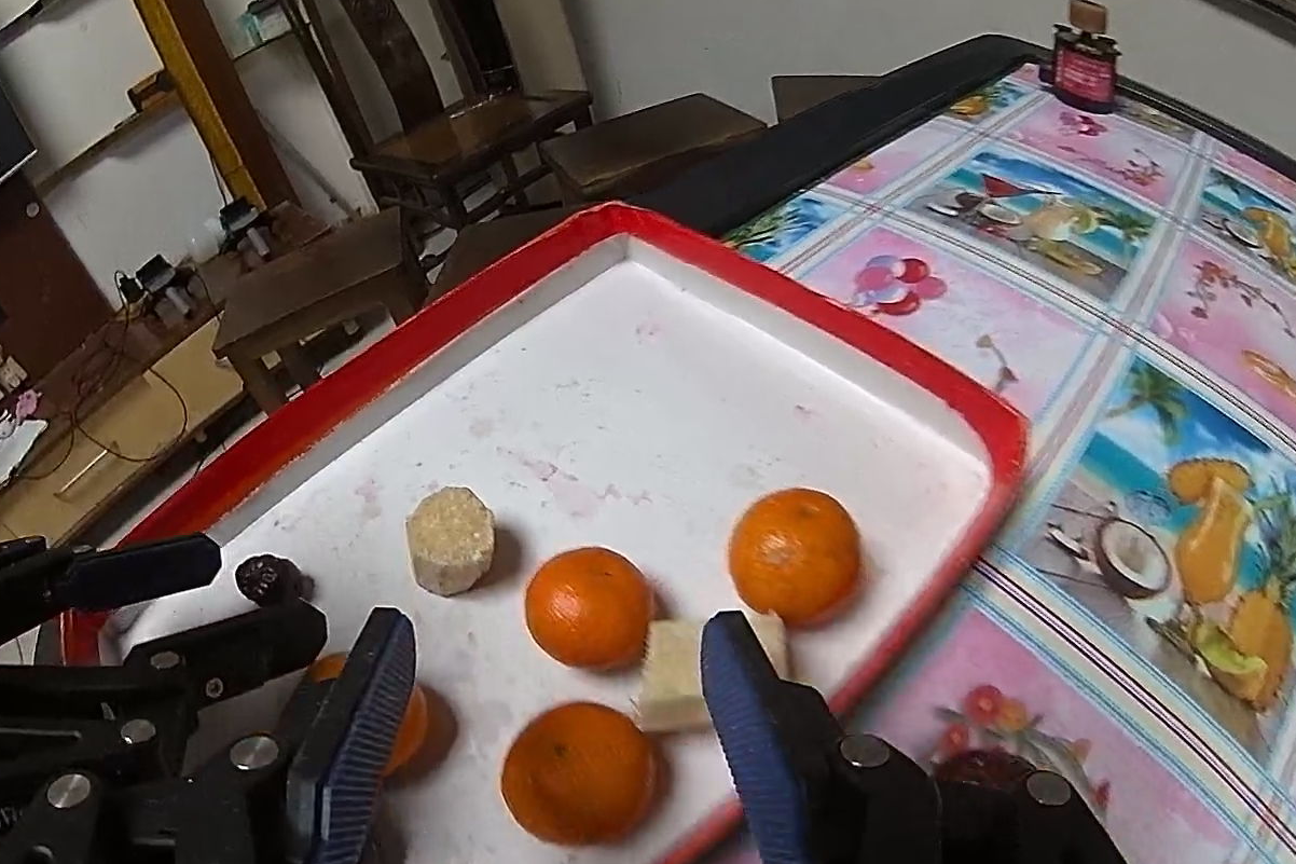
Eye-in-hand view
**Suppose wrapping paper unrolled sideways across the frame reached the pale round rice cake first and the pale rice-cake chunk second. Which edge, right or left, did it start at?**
left

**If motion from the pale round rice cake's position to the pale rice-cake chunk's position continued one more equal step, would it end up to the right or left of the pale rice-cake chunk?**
right

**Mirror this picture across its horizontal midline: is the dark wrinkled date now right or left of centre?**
left

